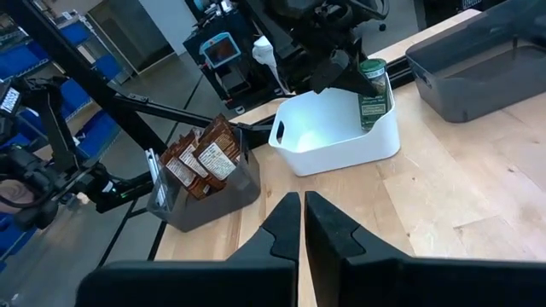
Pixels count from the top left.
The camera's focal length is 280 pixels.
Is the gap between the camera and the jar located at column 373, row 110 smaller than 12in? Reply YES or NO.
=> NO
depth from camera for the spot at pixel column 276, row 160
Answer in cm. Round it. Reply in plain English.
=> The spot at pixel column 276, row 160 is at a depth of 54cm.
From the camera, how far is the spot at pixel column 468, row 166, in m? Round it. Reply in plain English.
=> The spot at pixel column 468, row 166 appears at a camera distance of 0.34m.
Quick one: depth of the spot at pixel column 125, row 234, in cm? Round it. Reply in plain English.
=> From the viewpoint of this photo, the spot at pixel column 125, row 234 is 225cm away.
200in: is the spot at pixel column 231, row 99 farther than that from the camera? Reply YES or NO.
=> NO
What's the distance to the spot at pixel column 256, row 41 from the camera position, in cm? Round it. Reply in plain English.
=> The distance between the lens and the spot at pixel column 256, row 41 is 232cm.
